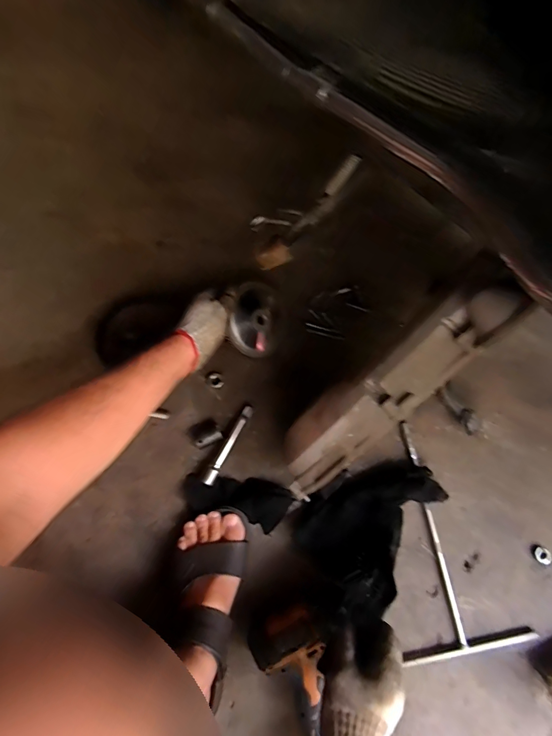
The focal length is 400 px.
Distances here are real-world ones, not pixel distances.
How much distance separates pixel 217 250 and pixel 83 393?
15.74 inches

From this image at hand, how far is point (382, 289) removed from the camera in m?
0.64

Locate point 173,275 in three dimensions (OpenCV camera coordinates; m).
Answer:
(-0.171, -0.154, 0.662)

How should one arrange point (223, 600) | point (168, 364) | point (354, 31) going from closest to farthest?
1. point (354, 31)
2. point (168, 364)
3. point (223, 600)

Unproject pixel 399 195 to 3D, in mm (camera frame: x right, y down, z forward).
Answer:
(187, -261, 599)

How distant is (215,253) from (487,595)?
2.184ft

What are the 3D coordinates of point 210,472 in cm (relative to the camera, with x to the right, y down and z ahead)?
(-9.5, 15.0, 57.0)

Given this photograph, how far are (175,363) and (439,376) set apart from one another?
0.28 m

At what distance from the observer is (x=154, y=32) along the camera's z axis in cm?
84.0

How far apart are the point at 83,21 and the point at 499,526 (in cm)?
120.4

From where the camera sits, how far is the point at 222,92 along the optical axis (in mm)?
764

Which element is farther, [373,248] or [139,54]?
[139,54]

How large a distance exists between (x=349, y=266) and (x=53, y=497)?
1.689 feet

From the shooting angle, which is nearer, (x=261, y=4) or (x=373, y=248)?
(x=261, y=4)

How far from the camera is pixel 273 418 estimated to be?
62.5 centimetres

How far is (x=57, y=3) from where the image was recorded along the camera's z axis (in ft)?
2.63

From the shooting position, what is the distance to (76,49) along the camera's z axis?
2.648 feet

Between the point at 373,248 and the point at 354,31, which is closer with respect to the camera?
the point at 354,31

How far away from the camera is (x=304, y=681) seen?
0.48m

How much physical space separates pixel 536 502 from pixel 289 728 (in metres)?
0.46

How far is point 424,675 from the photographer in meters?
0.53

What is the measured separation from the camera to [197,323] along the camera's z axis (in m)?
0.48

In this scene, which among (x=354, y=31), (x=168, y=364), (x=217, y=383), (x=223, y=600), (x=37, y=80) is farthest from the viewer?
(x=37, y=80)
